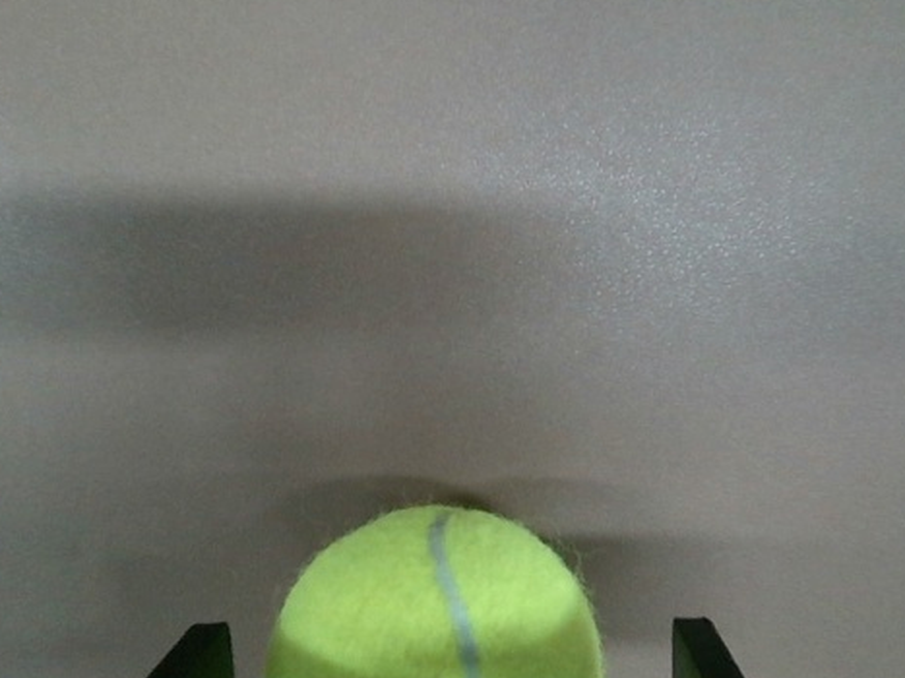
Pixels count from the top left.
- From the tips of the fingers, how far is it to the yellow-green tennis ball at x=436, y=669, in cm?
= 3.2
